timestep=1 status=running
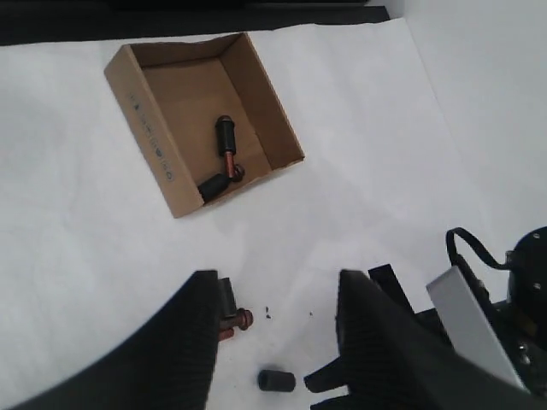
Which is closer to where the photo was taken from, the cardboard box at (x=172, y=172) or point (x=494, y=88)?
Closer: the cardboard box at (x=172, y=172)
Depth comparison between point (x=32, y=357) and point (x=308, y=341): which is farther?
Point (x=308, y=341) is deeper.
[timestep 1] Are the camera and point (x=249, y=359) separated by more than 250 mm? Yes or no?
Yes.
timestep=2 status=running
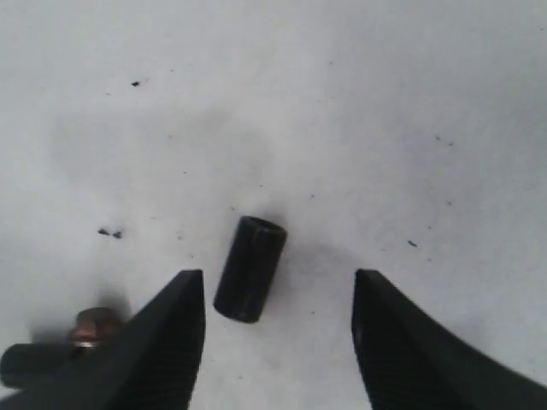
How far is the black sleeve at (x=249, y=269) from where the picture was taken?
The black sleeve at (x=249, y=269) sits about 144 mm away.
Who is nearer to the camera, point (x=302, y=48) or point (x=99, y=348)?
Point (x=99, y=348) is closest.
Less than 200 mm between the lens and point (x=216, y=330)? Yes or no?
Yes.
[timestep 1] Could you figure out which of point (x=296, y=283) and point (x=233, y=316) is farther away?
I think point (x=296, y=283).
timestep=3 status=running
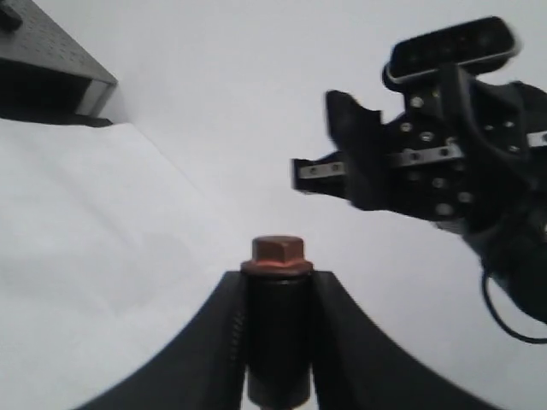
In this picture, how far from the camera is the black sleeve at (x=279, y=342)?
Somewhere near 106 mm.
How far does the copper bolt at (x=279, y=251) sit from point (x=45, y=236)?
Straight line: 376 mm.
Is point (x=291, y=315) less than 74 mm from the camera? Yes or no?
No.
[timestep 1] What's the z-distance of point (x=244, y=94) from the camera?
Maybe 464 mm.
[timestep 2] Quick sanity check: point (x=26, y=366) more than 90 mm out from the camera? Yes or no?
Yes.
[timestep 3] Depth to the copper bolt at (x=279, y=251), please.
I'd estimate 111 mm.
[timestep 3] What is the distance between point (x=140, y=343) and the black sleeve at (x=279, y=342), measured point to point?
Somewhere around 330 mm.
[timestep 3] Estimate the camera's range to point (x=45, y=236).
About 413 mm.
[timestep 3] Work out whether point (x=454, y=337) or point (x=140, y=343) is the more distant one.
Looks like point (x=454, y=337).
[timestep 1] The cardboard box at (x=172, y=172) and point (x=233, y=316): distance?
Looks like 142 mm.
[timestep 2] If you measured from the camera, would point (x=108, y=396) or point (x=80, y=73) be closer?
Point (x=108, y=396) is in front.
